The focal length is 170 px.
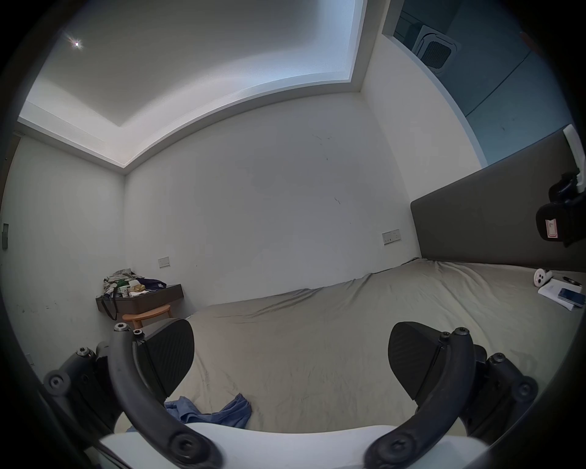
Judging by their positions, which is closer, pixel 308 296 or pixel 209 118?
pixel 308 296

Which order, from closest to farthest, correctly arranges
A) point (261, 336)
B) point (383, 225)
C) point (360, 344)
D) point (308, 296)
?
1. point (360, 344)
2. point (261, 336)
3. point (308, 296)
4. point (383, 225)

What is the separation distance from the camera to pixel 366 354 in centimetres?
41.1

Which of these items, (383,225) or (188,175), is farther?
(188,175)

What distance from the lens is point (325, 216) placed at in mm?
1391

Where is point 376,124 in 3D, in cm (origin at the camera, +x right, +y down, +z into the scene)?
(83.9, -112.6, 139.8)

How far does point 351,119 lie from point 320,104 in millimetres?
365

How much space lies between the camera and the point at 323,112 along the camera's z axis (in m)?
1.450

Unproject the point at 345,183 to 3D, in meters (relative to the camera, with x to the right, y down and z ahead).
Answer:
(0.444, -0.441, 1.393)

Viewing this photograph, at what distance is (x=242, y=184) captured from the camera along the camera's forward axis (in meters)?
1.465

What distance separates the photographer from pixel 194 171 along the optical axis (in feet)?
4.984

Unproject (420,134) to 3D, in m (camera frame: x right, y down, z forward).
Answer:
(0.943, -0.751, 0.918)

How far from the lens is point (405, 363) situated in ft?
0.196

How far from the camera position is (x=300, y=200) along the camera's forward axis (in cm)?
141.6

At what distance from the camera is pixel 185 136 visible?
1.559m

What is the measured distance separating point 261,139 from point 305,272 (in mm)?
1278

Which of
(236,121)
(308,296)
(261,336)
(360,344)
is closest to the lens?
(360,344)

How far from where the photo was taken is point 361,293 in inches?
37.53

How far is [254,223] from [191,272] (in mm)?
793

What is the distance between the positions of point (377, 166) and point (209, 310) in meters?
1.923

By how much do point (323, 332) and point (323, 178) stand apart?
1.181m

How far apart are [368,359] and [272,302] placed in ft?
2.975

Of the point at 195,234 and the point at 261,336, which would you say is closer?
the point at 261,336
